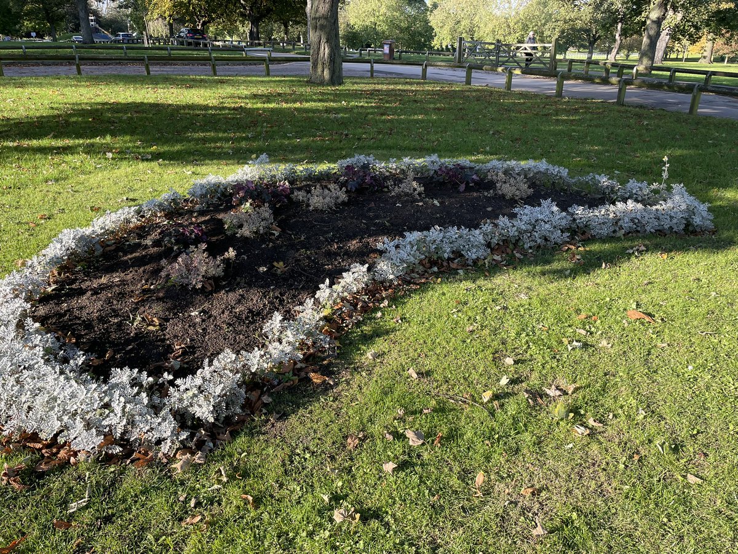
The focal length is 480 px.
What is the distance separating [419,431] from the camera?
3.22m

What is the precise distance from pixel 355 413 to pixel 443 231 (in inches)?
112

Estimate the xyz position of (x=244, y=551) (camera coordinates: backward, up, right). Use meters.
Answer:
(-2.51, -1.43, -0.65)

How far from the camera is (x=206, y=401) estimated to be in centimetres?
318

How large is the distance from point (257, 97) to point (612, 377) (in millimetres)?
12383

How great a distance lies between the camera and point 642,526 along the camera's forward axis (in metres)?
2.61

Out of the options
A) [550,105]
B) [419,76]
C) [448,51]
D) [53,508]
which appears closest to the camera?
[53,508]

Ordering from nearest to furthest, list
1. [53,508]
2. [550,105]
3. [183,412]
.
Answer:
1. [53,508]
2. [183,412]
3. [550,105]

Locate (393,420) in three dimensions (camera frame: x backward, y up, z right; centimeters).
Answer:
(-331, -99, 17)

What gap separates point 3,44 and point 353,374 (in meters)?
42.1

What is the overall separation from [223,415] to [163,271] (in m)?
1.78

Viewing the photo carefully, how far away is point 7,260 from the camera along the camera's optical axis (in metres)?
5.21

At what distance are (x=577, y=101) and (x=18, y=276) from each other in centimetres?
1536

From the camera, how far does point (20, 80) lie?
14.4 m

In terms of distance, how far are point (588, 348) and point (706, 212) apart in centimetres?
377

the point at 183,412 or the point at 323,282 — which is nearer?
the point at 183,412

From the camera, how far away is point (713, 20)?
79.8 ft

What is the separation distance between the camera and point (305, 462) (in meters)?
3.00

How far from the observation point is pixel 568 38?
2115 inches

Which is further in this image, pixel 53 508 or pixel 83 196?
pixel 83 196

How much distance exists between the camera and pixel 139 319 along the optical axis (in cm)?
401

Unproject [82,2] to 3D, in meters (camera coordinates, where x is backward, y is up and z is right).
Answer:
(-38.94, 22.19, -23.14)

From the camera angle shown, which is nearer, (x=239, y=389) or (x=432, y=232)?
(x=239, y=389)
